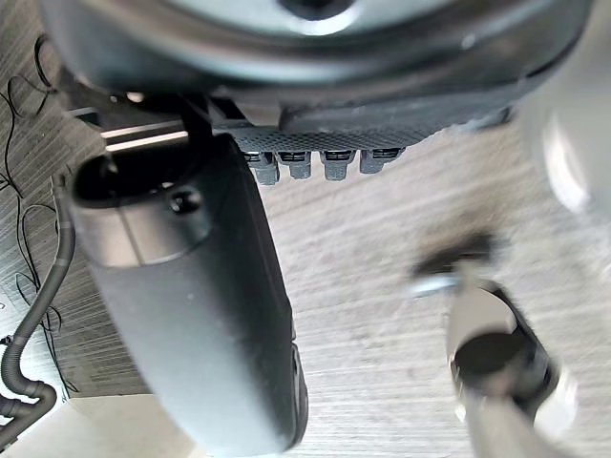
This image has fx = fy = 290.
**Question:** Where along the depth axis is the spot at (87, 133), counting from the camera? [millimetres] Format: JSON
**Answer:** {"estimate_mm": 874}

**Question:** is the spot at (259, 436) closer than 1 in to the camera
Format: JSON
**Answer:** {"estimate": false}

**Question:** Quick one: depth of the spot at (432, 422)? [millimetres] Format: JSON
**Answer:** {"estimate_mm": 814}

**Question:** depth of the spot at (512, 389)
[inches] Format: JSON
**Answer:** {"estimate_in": 12.1}

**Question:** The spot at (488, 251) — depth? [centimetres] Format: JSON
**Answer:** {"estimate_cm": 61.8}

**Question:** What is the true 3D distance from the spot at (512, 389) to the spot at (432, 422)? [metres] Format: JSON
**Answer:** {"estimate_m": 0.636}

